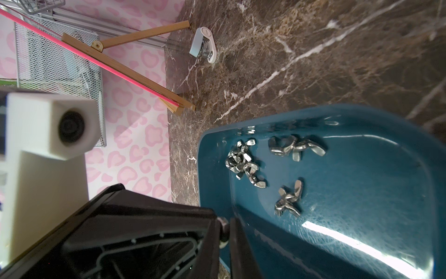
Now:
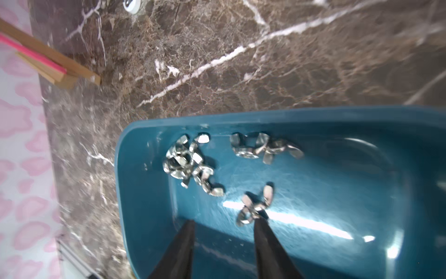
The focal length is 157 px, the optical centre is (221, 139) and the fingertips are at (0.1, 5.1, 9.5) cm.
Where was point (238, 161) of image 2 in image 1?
[277, 161]
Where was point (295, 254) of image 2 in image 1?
[327, 249]
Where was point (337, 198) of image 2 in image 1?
[362, 194]
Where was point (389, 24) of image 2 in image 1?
[397, 28]
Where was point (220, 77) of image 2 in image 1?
[262, 96]
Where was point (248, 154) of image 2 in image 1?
[281, 153]
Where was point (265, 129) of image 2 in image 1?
[293, 132]
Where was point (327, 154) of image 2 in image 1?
[348, 151]
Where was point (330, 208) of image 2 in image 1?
[355, 204]
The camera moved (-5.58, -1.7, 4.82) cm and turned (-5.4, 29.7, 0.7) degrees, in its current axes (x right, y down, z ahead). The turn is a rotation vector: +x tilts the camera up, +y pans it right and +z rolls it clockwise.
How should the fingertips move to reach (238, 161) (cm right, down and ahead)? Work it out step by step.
In image 1: (277, 161)
Lens distortion: small
Without the rotation = (277, 161) rotated by (5.4, -29.7, -0.7) degrees = (193, 145)
Shift in x = 193 - 238 = -45 px
Pixels from centre = 193 - 221 = -28 px
Depth = (focal length × move right - pixels from centre × move ahead) / shift = (157 × (-5.58) - (-28) × 4.82) / (-45) = (-876.06 - (-134.96)) / (-45) = -741.1 / (-45) = 16.5 cm
Right of the camera ≈ 1.9 cm
Down from the camera ≈ 2.1 cm
Offset = (right, down, depth) - fingertips = (1.9, 2.1, 16.5) - (0.1, 5.1, 9.5) = (1.8, -3.0, 7.0) cm
Between the fingers? no
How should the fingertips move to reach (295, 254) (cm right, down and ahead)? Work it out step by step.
In image 1: (327, 249)
Lens distortion: small
Without the rotation = (327, 249) rotated by (5.4, -29.7, -0.7) degrees = (231, 212)
Shift in x = 231 - 295 = -64 px
Pixels from centre = 231 - 221 = 10 px
Depth = (focal length × move right - pixels from centre × move ahead) / shift = (157 × (-5.58) - 10 × 4.82) / (-64) = (-876.06 - 48.2) / (-64) = -924.26 / (-64) = 14.4 cm
Right of the camera ≈ 6.9 cm
Down from the camera ≈ 9.9 cm
Offset = (right, down, depth) - fingertips = (6.9, 9.9, 14.4) - (0.1, 5.1, 9.5) = (6.8, 4.8, 4.9) cm
Between the fingers? no
